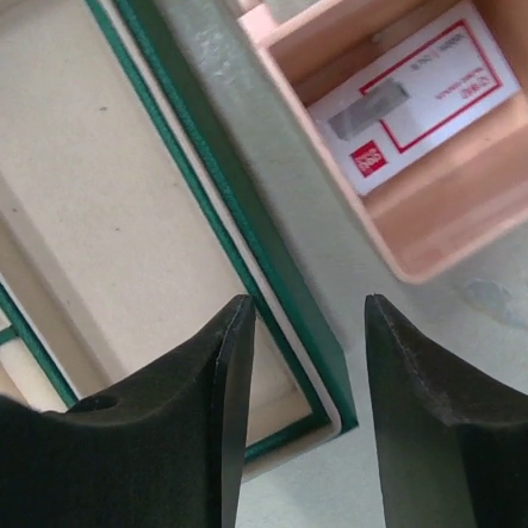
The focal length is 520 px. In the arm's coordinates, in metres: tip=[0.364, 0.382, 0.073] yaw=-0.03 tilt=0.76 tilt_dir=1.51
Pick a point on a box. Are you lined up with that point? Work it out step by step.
Box: pixel (64, 230)
Spot straight below the gripper: (308, 296)
Error right in the picture ≈ -0.075 m
Error up in the picture ≈ 0.020 m
Picture right, in the arm's axes = (cos(yaw), sin(yaw)) = (cos(-0.03), sin(-0.03)) = (1.000, -0.030)
Picture up, in the arm's axes = (-sin(yaw), cos(yaw)) = (0.030, 1.000)
Move = error right · picture right + error up · picture up = -0.075 · (1.000, -0.030) + 0.020 · (0.030, 1.000) = (-0.074, 0.022) m
New position = tip + move = (0.364, 0.382) + (-0.074, 0.022) = (0.290, 0.404) m
Length of the move = √((-0.074)² + 0.022²) = 0.077 m
Lined up (within 0.02 m)? 0.077 ≥ 0.02, so no
